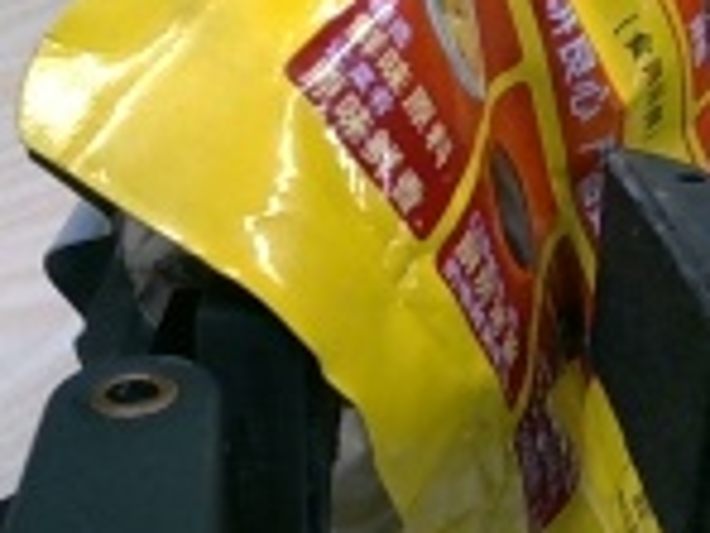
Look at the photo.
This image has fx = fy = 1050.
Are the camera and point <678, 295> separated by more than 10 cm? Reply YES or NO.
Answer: NO
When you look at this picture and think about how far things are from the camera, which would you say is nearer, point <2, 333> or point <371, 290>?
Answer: point <371, 290>
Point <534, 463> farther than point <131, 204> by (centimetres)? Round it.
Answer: 2
